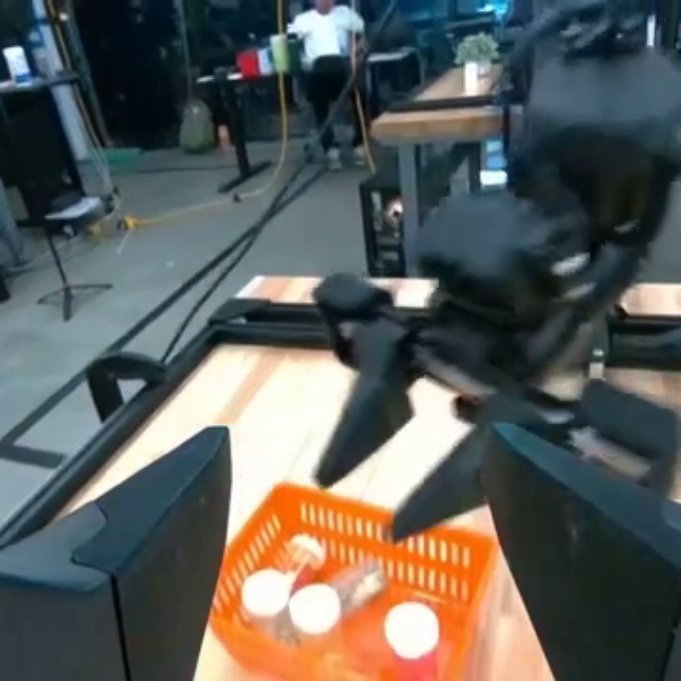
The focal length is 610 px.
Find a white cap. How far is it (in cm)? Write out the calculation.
Location: (409, 627)
Endpoints: (384, 630), (437, 630)
Size in pixels = 437 - 384 = 53 px
True size ≈ 2.6 cm
Depth = focal length * true size / size in pixels = 610 * 2.6 / 53 = 29.9 cm
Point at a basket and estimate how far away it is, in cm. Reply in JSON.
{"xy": [439, 566], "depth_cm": 37.7}
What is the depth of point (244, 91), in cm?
453.1
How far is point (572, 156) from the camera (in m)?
0.252
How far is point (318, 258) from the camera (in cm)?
315.4
